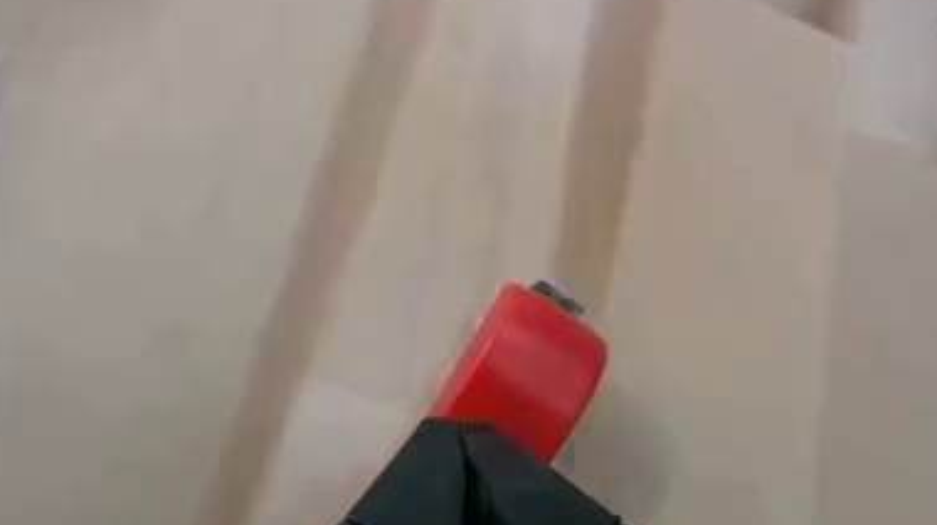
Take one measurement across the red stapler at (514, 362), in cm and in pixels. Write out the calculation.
Real span ≈ 1.7 cm
Endpoints: (471, 338), (587, 403)
Span in pixels = √((587 − 471)² + (403 − 338)²) = 133 px
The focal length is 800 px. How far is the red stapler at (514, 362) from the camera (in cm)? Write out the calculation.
Depth = focal length × real span ÷ span in pixels = 800 × 1.7 ÷ 133 = 10.2 cm
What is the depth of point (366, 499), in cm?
8.1
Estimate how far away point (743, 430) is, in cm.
11.4
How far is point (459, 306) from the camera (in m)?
0.112
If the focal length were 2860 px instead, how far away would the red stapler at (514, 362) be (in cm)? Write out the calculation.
Depth = focal length × real span ÷ span in pixels = 2860 × 1.7 ÷ 133 = 36.6 cm
